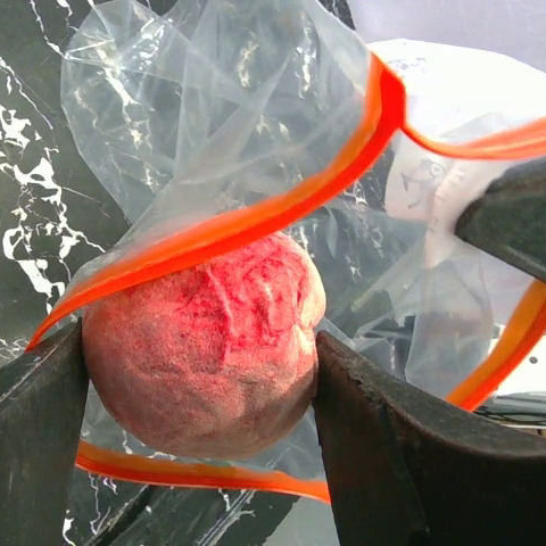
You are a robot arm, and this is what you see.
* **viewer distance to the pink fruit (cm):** 10.9
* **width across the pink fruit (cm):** 5.5
